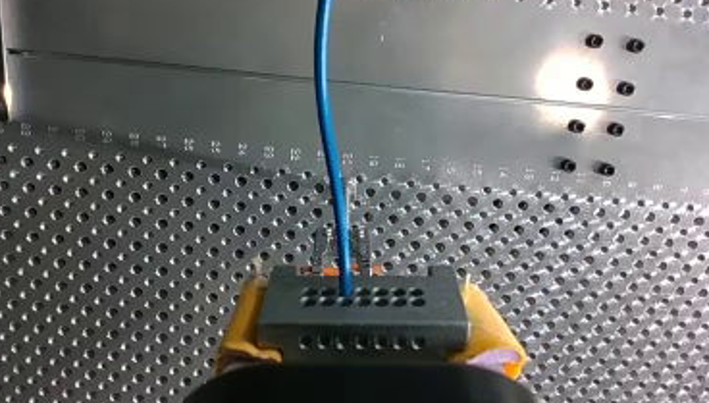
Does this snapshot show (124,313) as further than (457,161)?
Yes

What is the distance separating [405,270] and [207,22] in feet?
0.784

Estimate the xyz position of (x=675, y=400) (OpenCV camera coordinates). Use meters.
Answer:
(0.280, 0.173, 0.503)

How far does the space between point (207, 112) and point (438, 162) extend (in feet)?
0.580

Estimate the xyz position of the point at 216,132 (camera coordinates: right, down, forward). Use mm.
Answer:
(-103, -52, 435)

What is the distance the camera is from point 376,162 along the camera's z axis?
442 mm

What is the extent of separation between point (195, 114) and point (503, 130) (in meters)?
0.229

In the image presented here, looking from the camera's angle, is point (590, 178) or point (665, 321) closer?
point (590, 178)

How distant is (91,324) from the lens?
0.477 m

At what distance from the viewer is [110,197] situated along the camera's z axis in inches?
17.73

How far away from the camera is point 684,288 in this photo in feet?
1.554

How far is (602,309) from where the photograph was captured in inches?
18.90

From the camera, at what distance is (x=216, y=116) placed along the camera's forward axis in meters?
0.432

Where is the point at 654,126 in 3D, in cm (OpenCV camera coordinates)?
(22.4, -5.6, 43.7)

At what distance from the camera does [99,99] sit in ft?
1.401

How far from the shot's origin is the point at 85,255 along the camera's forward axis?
1.510 feet

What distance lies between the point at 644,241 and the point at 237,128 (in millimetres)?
332

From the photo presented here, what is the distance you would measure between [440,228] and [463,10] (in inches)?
6.37

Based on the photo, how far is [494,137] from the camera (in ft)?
1.437

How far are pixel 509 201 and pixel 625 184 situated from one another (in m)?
0.089

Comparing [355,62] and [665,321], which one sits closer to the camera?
[355,62]
